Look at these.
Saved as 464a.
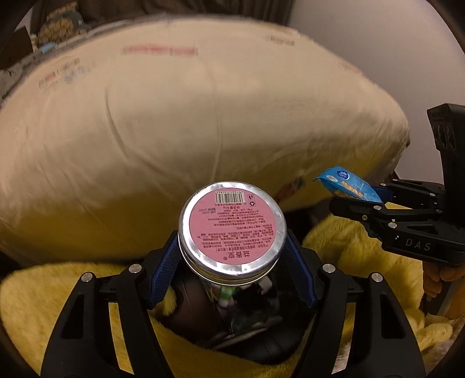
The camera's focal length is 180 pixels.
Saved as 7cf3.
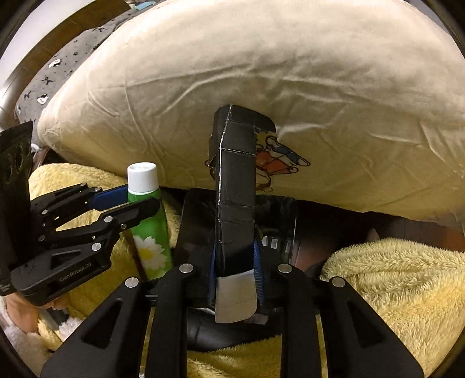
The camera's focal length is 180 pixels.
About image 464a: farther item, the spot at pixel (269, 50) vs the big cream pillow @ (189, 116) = the spot at pixel (269, 50)
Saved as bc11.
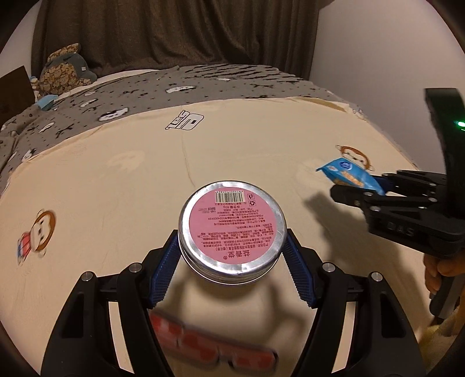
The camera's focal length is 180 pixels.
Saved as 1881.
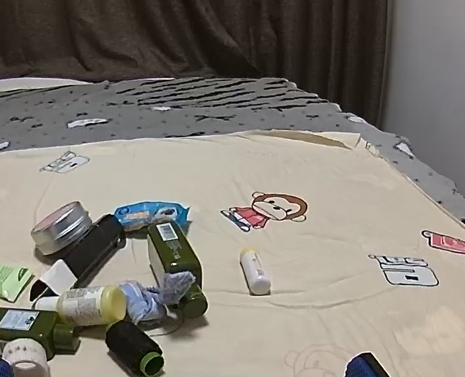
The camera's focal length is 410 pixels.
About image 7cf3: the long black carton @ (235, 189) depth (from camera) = 10 centimeters
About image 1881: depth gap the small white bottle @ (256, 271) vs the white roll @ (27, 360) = 14 centimeters
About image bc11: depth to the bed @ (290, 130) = 34 centimeters
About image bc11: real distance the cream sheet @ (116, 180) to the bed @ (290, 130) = 33 centimeters
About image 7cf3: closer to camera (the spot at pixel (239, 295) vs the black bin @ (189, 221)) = the spot at pixel (239, 295)
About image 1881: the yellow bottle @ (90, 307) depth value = 29 centimeters
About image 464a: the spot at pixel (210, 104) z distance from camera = 14 centimeters
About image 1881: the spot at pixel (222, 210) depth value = 51 centimeters
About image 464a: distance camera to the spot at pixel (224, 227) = 10 centimeters
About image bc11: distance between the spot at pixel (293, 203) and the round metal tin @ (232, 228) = 13 centimeters
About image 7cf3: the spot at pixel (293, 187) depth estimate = 20 centimeters
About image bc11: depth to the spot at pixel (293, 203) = 21 centimeters
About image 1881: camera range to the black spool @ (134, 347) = 27 centimeters
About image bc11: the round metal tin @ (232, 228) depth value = 10 centimeters
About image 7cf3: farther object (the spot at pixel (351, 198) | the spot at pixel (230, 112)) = the spot at pixel (351, 198)
